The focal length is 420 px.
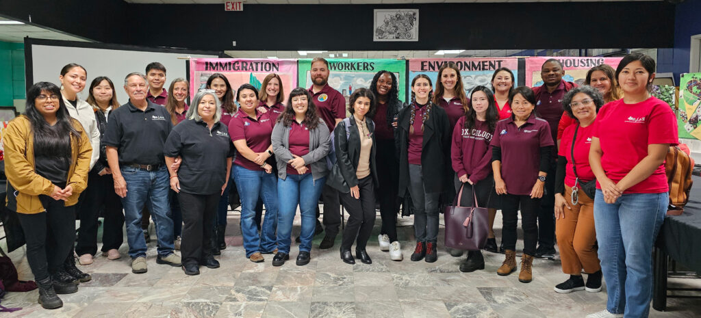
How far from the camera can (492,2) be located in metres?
7.28

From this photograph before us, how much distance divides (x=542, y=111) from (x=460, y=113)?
755 millimetres

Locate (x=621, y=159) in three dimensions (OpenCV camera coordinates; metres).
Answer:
(1.41, 0.00, 2.21)

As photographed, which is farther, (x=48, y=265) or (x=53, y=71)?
(x=53, y=71)

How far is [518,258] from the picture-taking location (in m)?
3.84

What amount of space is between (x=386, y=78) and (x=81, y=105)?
2.58 meters

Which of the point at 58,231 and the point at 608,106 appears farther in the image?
the point at 58,231

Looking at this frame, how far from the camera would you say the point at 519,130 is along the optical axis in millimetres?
3195

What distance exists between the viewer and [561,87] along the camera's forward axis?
12.5 feet

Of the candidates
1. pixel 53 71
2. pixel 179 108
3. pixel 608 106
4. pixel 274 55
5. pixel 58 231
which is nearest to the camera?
pixel 608 106

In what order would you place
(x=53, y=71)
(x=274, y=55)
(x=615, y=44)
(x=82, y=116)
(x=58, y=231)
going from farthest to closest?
(x=274, y=55), (x=615, y=44), (x=53, y=71), (x=82, y=116), (x=58, y=231)

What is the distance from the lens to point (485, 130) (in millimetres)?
3488

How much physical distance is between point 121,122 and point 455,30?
18.8ft

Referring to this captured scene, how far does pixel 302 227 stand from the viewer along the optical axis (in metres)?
3.70

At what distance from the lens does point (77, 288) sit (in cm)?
304

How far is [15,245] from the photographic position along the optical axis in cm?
318

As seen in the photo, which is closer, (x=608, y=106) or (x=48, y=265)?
(x=608, y=106)

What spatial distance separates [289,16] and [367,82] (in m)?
2.73

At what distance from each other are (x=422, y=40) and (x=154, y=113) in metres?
5.11

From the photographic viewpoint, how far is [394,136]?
12.8 ft

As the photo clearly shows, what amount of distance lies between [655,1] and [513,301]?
23.0 feet

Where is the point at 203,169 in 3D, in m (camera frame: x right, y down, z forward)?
(-1.14, 0.08, 3.28)

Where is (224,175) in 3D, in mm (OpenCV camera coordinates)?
(-1018, 132, 3412)
